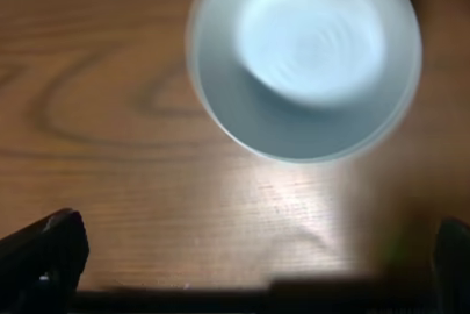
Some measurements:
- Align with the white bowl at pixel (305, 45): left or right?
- Right
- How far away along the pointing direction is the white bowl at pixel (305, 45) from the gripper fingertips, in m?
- Approximately 0.162 m
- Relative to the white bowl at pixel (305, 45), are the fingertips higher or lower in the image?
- Lower
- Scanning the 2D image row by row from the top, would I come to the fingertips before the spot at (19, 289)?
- Yes
